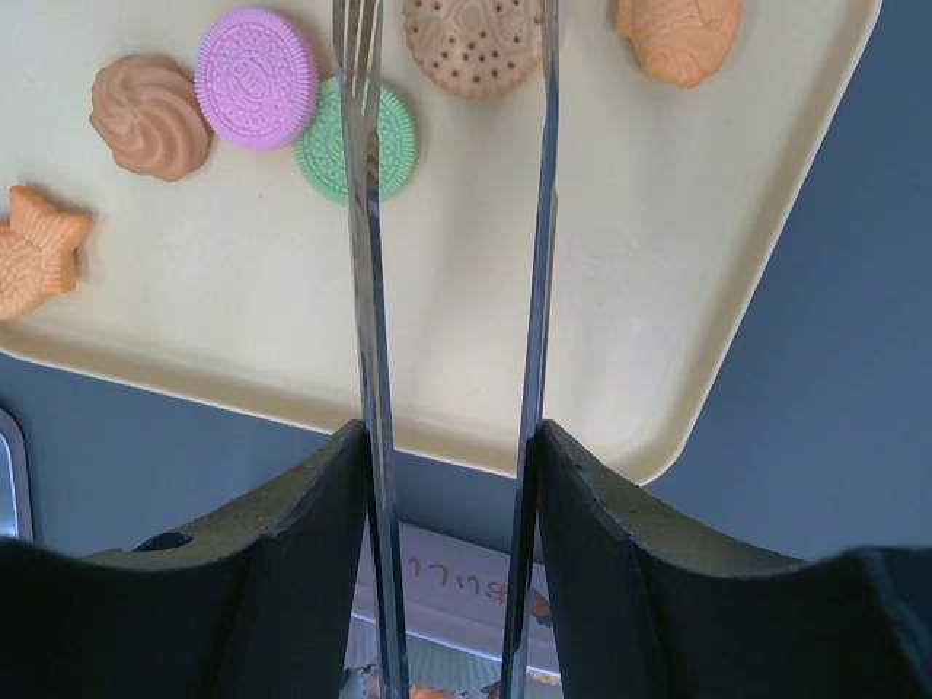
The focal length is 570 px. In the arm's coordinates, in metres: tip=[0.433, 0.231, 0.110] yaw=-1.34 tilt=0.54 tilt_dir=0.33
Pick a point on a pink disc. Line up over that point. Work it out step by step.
Pink disc: at (257, 79)
Spot straight below the gripper: (467, 333)
Offset right in the image ≈ -0.071 m
Offset up in the image ≈ 0.092 m
Image right, in the arm's axes = (cos(yaw), sin(yaw)) = (cos(-1.34), sin(-1.34)) = (0.229, -0.973)
Image up, in the arm's axes = (-sin(yaw), cos(yaw)) = (0.973, 0.229)
Move = offset right × image right + offset up × image up = -0.071 × (0.229, -0.973) + 0.092 × (0.973, 0.229) = (0.073, 0.090) m
New position = tip + move = (0.433, 0.231) + (0.073, 0.090) = (0.506, 0.321) m
Distance to move = √(0.073² + 0.090²) = 0.116 m
Lined up before moving (within 0.02 m)? 0.116 ≥ 0.02, so no
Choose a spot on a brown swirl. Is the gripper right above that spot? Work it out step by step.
Brown swirl: at (147, 117)
Spot straight below the gripper: (467, 333)
Offset right in the image ≈ -0.111 m
Offset up in the image ≈ 0.079 m
Image right, in the arm's axes = (cos(yaw), sin(yaw)) = (cos(-1.34), sin(-1.34)) = (0.229, -0.973)
Image up, in the arm's axes = (-sin(yaw), cos(yaw)) = (0.973, 0.229)
Move = offset right × image right + offset up × image up = -0.111 × (0.229, -0.973) + 0.079 × (0.973, 0.229) = (0.051, 0.126) m
New position = tip + move = (0.433, 0.231) + (0.051, 0.126) = (0.484, 0.357) m
Distance to move = √(0.051² + 0.126²) = 0.136 m
Lined up (within 0.02 m)? 0.136 ≥ 0.02, so no
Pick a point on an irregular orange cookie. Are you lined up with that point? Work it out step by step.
Irregular orange cookie: at (680, 37)
Spot straight below the gripper: (467, 333)
Offset right in the image ≈ 0.065 m
Offset up in the image ≈ 0.104 m
Image right, in the arm's axes = (cos(yaw), sin(yaw)) = (cos(-1.34), sin(-1.34)) = (0.229, -0.973)
Image up, in the arm's axes = (-sin(yaw), cos(yaw)) = (0.973, 0.229)
Move = offset right × image right + offset up × image up = 0.065 × (0.229, -0.973) + 0.104 × (0.973, 0.229) = (0.116, -0.039) m
New position = tip + move = (0.433, 0.231) + (0.116, -0.039) = (0.549, 0.192) m
Distance to move = √(0.116² + (-0.039)²) = 0.122 m
Lined up (within 0.02 m)? 0.122 ≥ 0.02, so no
